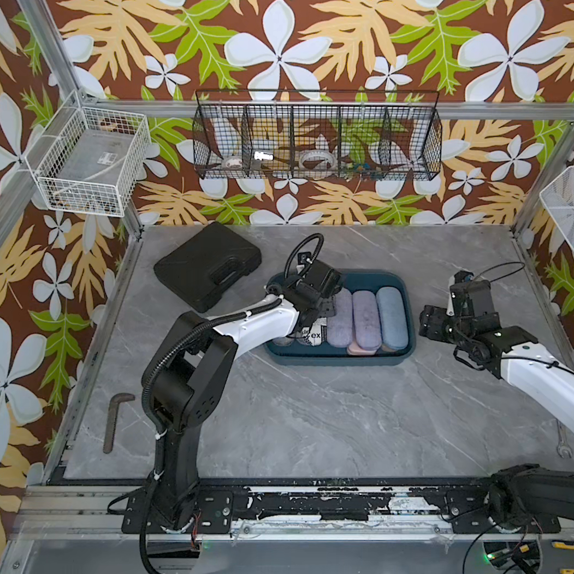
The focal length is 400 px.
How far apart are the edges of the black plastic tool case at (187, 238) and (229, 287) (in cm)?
19.0
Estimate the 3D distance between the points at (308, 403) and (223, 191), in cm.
64.2
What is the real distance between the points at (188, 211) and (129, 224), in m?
0.183
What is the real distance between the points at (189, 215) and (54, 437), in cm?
67.2
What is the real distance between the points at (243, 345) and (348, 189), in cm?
72.1
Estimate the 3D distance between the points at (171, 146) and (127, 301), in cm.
42.7
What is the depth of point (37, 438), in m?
0.819
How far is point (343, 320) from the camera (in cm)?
93.9
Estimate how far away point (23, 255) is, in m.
0.769
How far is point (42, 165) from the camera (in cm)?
77.1
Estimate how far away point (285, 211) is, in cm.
123.0
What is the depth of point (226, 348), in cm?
50.8
